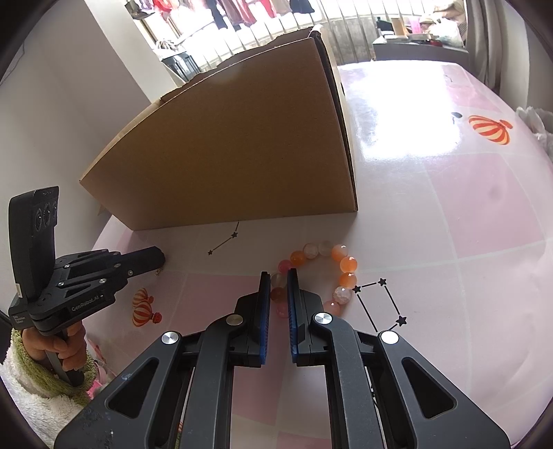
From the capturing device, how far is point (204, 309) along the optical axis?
0.472 ft

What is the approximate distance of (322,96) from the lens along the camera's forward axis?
0.082 meters

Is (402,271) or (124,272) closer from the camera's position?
(402,271)

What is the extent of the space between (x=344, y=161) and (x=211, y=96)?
8.0cm

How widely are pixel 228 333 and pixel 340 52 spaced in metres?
2.162

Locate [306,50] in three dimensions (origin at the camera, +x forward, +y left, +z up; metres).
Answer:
(0.065, -0.011, 0.072)

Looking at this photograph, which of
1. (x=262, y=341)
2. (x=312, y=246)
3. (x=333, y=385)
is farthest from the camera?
(x=312, y=246)

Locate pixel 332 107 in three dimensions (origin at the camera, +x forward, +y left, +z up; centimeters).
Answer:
(8.7, -2.4, 5.5)

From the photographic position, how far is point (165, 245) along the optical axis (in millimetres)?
207

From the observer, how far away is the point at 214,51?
4.871 feet

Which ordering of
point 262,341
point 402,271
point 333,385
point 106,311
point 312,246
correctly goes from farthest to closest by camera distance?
point 106,311, point 312,246, point 402,271, point 262,341, point 333,385

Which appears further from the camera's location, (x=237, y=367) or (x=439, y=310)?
(x=237, y=367)

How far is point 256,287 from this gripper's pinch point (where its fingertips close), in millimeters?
22

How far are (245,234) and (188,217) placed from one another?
67 millimetres

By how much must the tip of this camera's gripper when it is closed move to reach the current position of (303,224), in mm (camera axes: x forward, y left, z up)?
(28, -16, 37)

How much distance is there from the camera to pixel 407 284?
0.105m

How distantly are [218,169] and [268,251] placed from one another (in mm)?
68

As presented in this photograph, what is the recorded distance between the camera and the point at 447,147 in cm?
14.4

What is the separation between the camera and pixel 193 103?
0.307 feet

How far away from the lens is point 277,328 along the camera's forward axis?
0.119 metres

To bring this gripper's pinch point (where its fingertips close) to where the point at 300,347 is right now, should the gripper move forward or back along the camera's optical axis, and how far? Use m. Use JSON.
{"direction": "back", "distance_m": 0.061}

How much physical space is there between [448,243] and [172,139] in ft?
0.625

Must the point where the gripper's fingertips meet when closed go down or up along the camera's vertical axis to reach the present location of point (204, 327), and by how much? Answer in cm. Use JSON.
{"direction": "down", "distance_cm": 3.8}

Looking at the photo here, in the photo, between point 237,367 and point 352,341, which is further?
point 237,367

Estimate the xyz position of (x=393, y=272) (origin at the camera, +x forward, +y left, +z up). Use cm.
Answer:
(11.2, -6.7, -2.8)

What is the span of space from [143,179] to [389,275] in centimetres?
20.2

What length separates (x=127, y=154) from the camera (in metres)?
0.129
